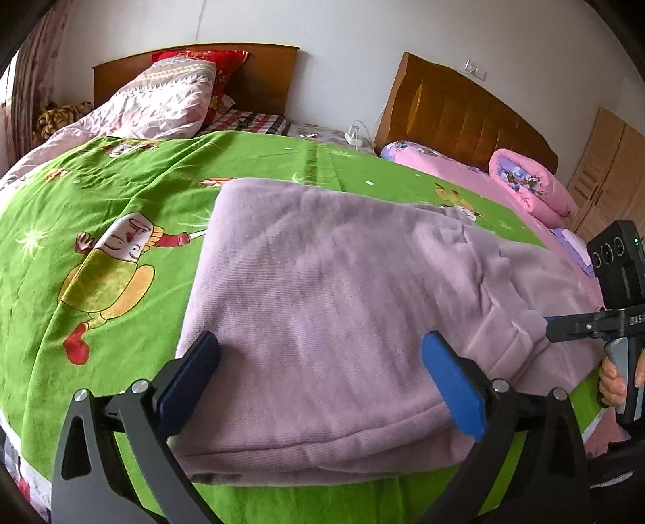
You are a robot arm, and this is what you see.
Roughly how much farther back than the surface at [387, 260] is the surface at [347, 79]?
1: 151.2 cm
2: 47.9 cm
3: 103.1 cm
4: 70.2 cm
3

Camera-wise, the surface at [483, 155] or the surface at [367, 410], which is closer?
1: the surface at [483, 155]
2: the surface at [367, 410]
2

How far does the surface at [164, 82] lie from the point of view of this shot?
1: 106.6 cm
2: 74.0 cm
2

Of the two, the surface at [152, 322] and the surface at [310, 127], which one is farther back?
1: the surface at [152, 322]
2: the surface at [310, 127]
2

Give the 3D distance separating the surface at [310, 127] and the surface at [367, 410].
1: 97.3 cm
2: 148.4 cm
2

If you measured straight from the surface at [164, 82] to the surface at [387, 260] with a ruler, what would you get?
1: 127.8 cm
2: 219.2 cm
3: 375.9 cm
1

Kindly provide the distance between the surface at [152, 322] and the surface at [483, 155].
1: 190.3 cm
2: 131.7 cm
1

